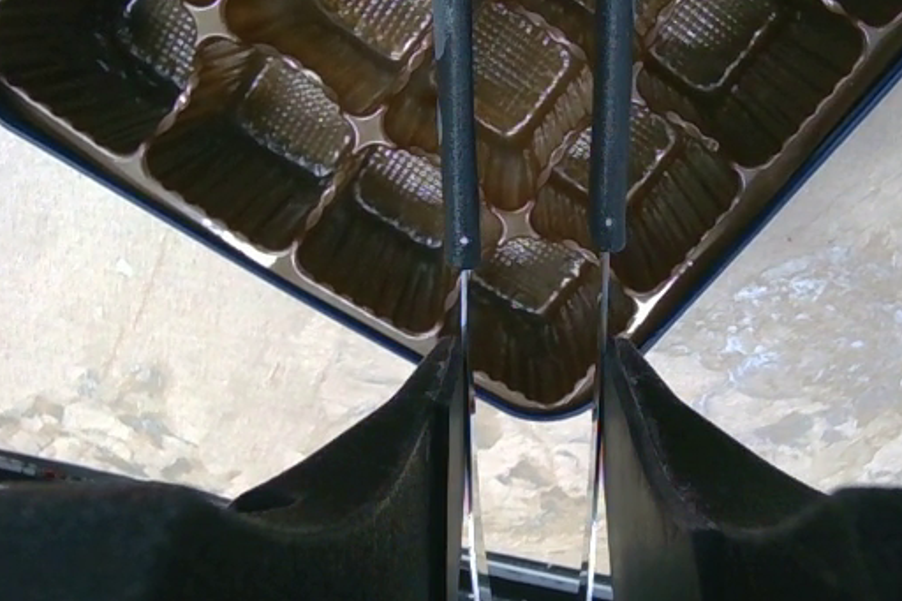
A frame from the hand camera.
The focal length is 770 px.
Before grasping the tray @ (x=97, y=41), should you move the gripper right? no
Along the tool's pointing axis, how far past the tip is the tray @ (x=97, y=41)? No need to be exact. 4 inches
